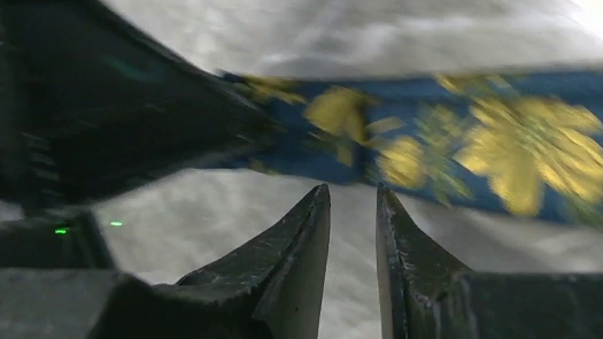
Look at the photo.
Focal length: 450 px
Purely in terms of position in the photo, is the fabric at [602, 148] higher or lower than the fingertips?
higher
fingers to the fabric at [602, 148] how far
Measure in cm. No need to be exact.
roughly 8 cm
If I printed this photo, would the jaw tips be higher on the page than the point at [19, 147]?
no
